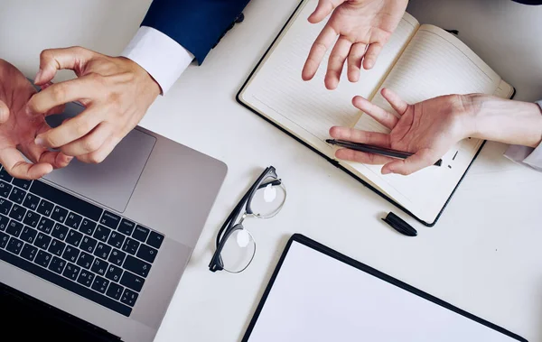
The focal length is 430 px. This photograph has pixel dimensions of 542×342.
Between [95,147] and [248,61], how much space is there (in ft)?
1.04

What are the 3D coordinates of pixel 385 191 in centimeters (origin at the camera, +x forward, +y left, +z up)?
(73, -20, -4)

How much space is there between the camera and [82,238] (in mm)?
702

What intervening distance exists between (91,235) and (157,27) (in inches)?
14.5

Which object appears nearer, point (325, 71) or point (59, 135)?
point (59, 135)

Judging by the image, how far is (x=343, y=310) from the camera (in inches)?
27.9

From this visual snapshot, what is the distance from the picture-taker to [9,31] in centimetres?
79

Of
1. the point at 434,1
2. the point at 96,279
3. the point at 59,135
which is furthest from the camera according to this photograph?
the point at 434,1

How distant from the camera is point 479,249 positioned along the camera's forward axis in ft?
2.45

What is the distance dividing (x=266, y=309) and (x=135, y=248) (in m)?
0.24

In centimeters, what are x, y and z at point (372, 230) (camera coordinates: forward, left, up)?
(75, -18, -10)

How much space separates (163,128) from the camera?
2.51 feet

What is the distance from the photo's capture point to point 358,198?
0.76m

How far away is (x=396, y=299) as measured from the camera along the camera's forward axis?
0.71 metres

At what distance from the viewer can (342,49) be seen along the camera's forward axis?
0.71 m

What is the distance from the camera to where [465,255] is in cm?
75

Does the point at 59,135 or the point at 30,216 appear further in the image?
the point at 30,216

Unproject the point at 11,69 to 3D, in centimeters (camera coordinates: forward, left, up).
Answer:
(69, 42, 17)

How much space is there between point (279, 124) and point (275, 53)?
0.43 ft

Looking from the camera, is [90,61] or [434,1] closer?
[90,61]

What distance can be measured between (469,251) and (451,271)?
1.9 inches

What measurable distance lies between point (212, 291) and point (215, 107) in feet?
1.06

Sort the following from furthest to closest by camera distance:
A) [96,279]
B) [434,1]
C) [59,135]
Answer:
[434,1] → [96,279] → [59,135]
